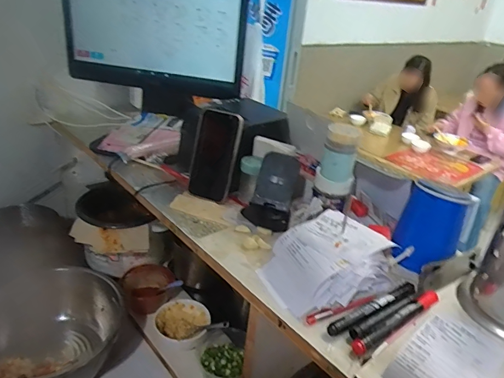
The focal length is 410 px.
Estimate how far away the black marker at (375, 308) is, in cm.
48.5
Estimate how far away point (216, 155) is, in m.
0.666
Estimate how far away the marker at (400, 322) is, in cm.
46.6
